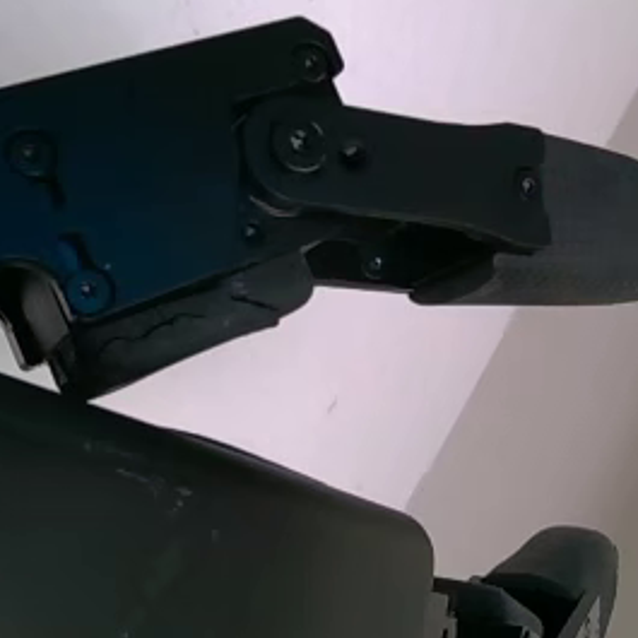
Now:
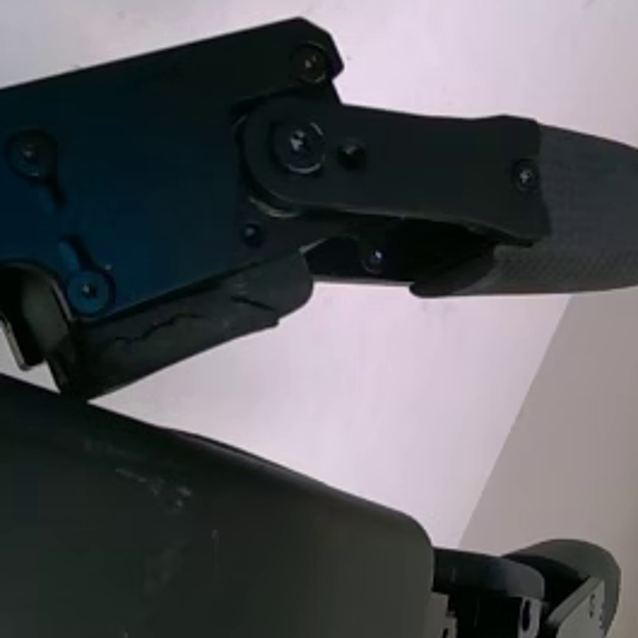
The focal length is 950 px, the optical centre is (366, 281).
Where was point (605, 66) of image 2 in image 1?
[610, 0]
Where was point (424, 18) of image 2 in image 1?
out of view
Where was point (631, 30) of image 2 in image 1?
out of view
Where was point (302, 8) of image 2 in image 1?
out of view
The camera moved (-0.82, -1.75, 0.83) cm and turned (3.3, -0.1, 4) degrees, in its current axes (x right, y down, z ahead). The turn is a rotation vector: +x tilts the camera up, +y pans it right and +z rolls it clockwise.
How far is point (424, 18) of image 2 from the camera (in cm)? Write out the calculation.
In image 1: out of view, so can't triangulate
Estimated depth ≈ 40.4 cm
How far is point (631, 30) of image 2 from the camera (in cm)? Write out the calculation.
In image 1: out of view, so can't triangulate
Estimated depth ≈ 65.3 cm
